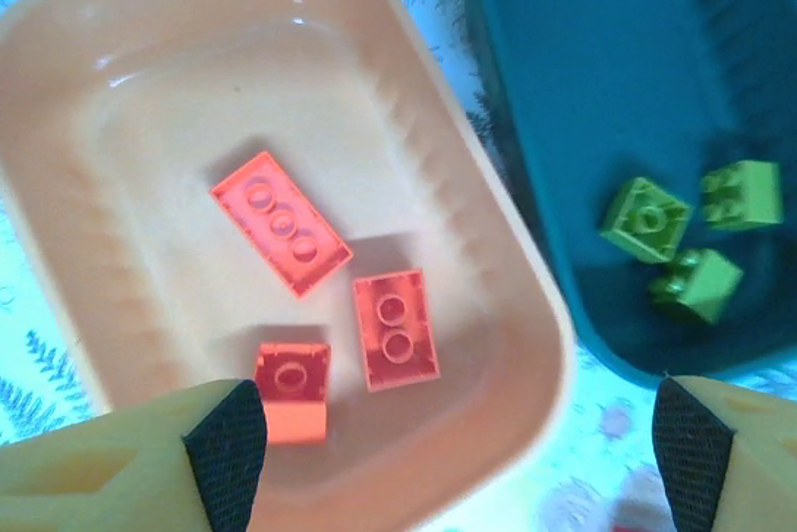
From the camera's view, the orange container near <151, 107> is located, with respect to the hand, on the left.
If the robot picked up the teal container near <604, 63>, it would carry it to the orange container near <151, 107> by moving it to the left in the frame.
